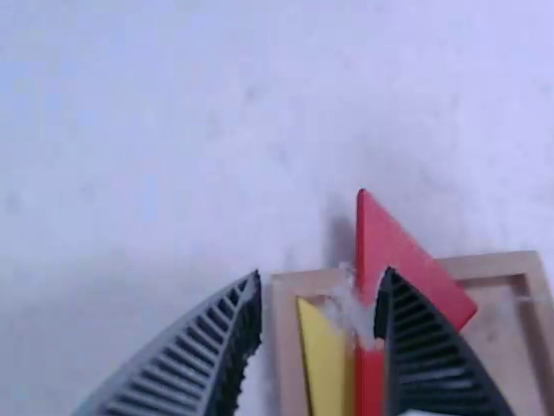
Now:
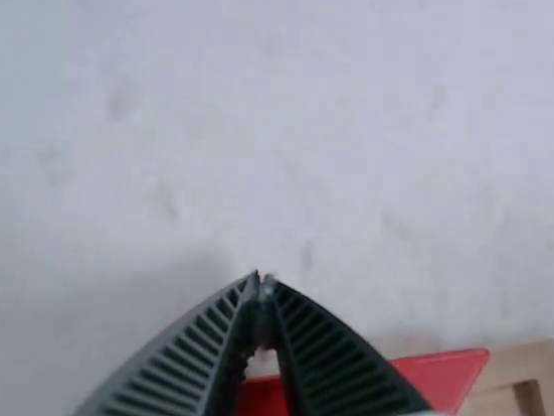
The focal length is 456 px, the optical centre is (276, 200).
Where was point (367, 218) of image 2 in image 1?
[408, 167]
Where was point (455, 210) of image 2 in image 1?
[465, 167]
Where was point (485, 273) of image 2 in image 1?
[486, 207]
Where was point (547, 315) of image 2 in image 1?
[529, 237]
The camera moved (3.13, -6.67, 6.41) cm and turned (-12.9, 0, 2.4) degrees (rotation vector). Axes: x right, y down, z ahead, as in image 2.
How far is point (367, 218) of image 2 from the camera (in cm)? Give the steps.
Match in image 1: (408, 167)
Lens distortion: small
Corrected for the turn = (408, 167) rotated by (12.9, 0, -2.4) degrees = (410, 54)
Parallax in y = 54 − 218 = -164 px
Pixels from centre = 54 − 200 = -146 px
Depth = (focal length × move down − pixels from centre × move ahead) / parallax = (456 × (-6.67) − (-146) × 6.41) / (-164) = (-3041.52 − (-935.86)) / (-164) = -2105.66 / (-164) = 12.8 cm
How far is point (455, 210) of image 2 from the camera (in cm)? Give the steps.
Match in image 1: (465, 167)
Lens distortion: small
Corrected for the turn = (465, 167) rotated by (12.9, 0, -2.4) degrees = (470, 52)
Parallax in y = 52 − 210 = -158 px
Pixels from centre = 52 − 200 = -148 px
Depth = (focal length × move down − pixels from centre × move ahead) / parallax = (456 × (-6.67) − (-148) × 6.41) / (-158) = (-3041.52 − (-948.68)) / (-158) = -2092.84 / (-158) = 13.2 cm
